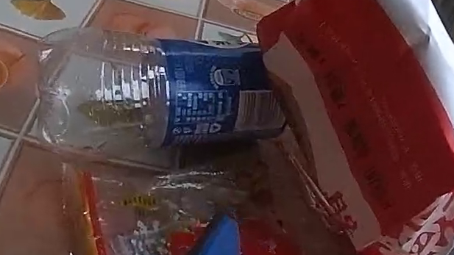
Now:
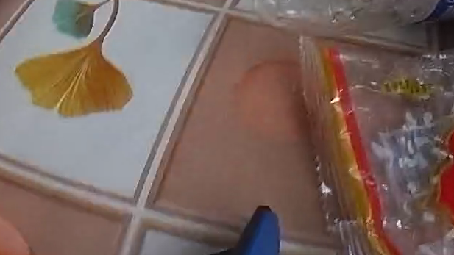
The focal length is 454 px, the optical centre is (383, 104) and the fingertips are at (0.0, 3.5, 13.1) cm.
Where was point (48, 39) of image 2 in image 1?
out of view
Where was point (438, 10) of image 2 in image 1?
[168, 140]
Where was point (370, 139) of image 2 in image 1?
[110, 241]
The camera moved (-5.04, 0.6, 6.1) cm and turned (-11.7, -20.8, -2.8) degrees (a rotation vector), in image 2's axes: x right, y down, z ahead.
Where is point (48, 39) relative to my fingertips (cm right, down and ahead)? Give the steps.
In image 1: out of view, so can't triangulate
Depth by eye ≈ 14.9 cm
Right of the camera ≈ -13.9 cm
Down from the camera ≈ -2.7 cm
Offset = (right, down, depth) - fingertips = (-13.9, -2.7, 14.9) - (0.0, 3.5, 13.1) = (-13.9, -6.2, 1.8) cm
Is that point where the fingertips would close? no
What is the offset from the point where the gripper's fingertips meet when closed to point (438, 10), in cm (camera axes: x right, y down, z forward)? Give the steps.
In image 1: (168, 140)
Lens distortion: too large to triangulate
Depth by eye ≈ 18.5 cm
Right of the camera = (x - centre x) × depth / focal length = (438 - 383) × 18.5 / 454 = 2.2 cm
Down from the camera = (y - centre y) × depth / focal length = (10 - 104) × 18.5 / 454 = -3.8 cm
Offset = (right, down, depth) - fingertips = (2.2, -3.8, 18.5) - (0.0, 3.5, 13.1) = (2.2, -7.3, 5.4) cm
Is that point where the fingertips would close? no
